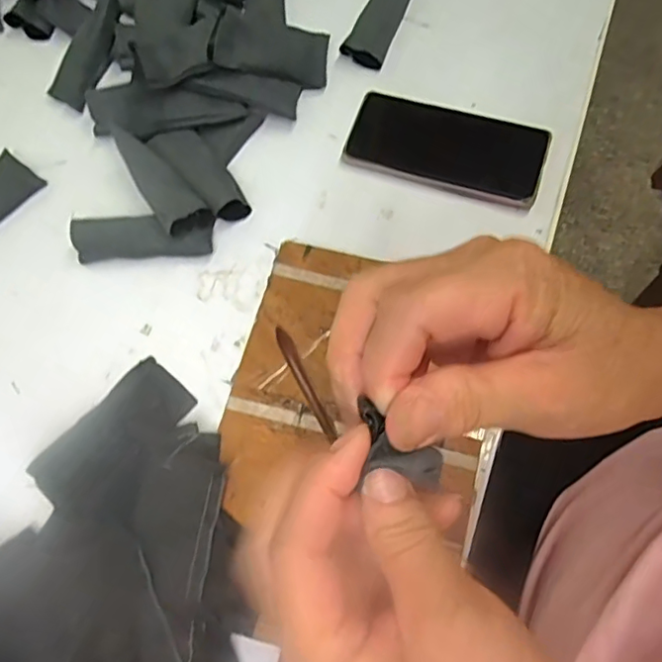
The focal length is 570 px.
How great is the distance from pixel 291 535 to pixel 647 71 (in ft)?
5.70

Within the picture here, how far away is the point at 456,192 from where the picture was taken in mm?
466

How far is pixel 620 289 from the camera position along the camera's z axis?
4.098ft

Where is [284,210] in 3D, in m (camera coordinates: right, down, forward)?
(-0.038, -0.099, 0.478)

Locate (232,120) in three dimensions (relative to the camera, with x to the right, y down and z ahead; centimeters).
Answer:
(-8.3, -17.7, 49.2)

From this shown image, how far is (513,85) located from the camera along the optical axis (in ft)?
1.76

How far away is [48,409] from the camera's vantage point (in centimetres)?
42.1

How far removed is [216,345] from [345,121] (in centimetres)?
23.0

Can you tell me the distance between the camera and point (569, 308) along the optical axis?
0.534ft

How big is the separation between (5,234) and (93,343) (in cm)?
13.1

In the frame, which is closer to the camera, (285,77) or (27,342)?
(27,342)

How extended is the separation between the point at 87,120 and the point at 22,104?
0.08m

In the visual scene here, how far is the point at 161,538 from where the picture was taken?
35.9 centimetres

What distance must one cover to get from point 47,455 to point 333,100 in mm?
373

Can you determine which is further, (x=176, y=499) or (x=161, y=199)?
(x=161, y=199)

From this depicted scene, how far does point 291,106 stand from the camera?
1.608ft

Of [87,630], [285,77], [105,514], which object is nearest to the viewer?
[87,630]

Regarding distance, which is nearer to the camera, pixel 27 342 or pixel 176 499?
pixel 176 499

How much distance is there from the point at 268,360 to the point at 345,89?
268mm

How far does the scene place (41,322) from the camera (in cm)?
45.0

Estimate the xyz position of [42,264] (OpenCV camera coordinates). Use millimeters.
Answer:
(-229, -52, 467)

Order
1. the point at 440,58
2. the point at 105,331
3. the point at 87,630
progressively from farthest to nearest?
the point at 440,58 → the point at 105,331 → the point at 87,630

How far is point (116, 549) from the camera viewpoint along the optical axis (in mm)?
363
